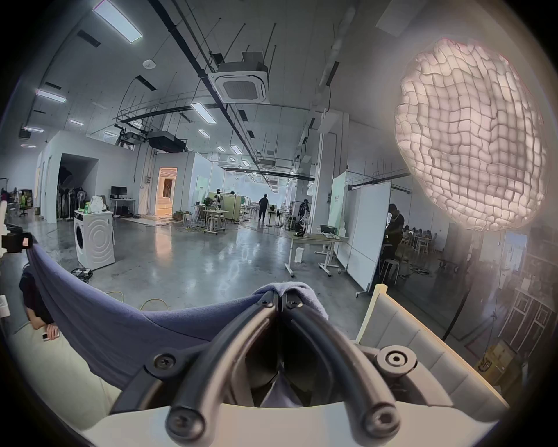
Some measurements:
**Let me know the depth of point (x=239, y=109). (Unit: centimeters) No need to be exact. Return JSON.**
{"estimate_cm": 547}

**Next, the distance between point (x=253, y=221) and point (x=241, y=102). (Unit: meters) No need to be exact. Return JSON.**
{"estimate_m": 4.84}

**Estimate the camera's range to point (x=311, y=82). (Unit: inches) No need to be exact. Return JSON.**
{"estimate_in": 142}

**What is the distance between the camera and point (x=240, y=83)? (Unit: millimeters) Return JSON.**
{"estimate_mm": 2202}

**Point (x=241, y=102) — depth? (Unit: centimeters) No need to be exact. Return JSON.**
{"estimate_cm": 287}

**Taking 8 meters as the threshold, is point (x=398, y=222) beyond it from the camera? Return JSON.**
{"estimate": false}

